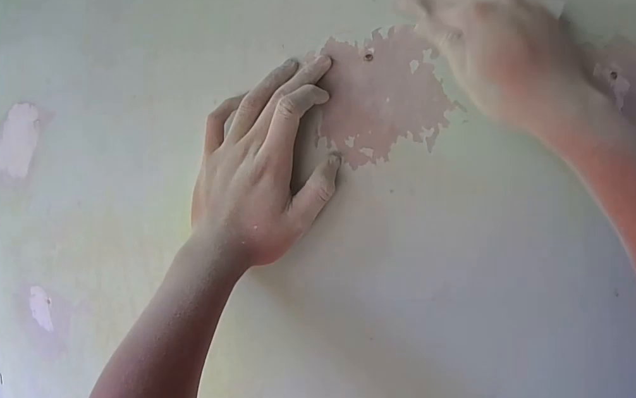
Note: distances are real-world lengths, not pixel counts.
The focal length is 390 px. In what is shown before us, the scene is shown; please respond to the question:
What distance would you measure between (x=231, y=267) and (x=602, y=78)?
1.141 feet

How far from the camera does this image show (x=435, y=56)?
0.960 feet

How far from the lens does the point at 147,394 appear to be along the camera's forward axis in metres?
0.207

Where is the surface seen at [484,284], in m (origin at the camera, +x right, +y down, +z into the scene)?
(0.139, 0.070, 0.299)

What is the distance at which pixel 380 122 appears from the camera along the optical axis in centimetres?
30.7

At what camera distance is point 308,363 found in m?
0.338

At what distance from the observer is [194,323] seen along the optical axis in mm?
250

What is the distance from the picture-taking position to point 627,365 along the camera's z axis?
10.60 inches

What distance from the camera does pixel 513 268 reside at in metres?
0.292

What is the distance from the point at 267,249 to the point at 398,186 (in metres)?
0.115

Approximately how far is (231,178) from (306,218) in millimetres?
67

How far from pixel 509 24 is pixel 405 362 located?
0.287 metres

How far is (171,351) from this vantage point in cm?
23.0

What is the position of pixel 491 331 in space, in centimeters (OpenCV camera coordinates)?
(15.0, 11.4, 29.9)

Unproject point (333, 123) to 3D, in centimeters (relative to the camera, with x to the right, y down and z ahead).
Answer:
(1.1, -6.2, 31.6)

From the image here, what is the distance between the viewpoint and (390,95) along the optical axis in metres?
0.304
